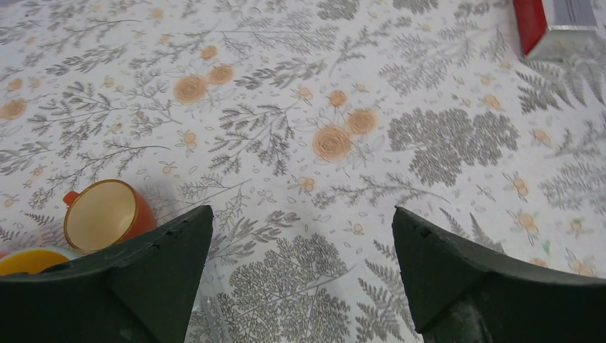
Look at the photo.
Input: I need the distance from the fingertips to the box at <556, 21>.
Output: 34.6 cm
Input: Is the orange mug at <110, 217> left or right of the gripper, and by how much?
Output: Left: 16.1 cm
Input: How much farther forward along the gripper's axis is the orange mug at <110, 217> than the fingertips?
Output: 5.5 cm
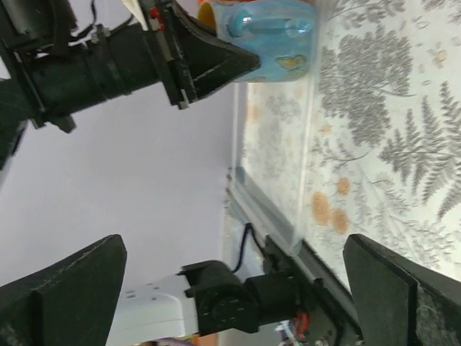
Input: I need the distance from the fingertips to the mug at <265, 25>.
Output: 30.5 cm
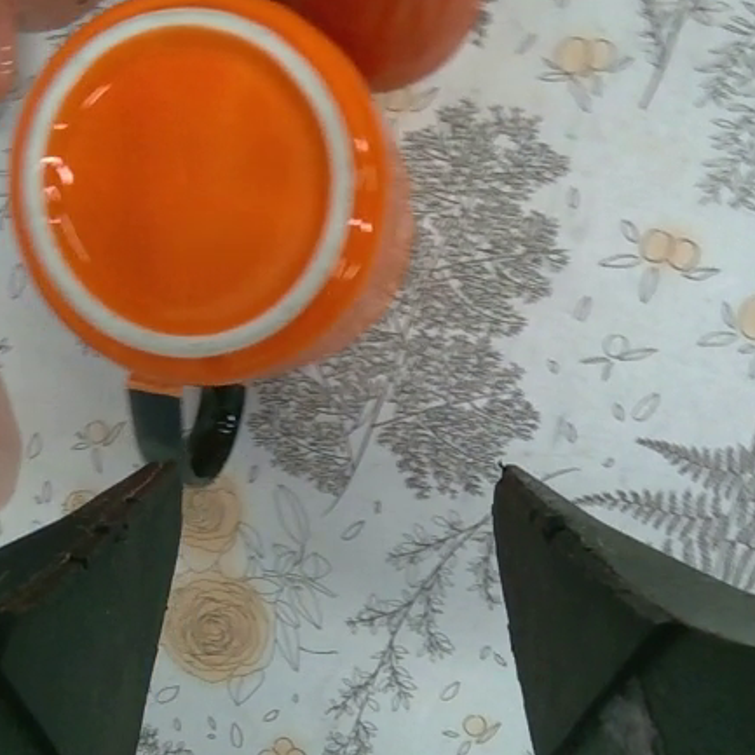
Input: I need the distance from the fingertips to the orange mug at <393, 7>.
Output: 12.4 cm
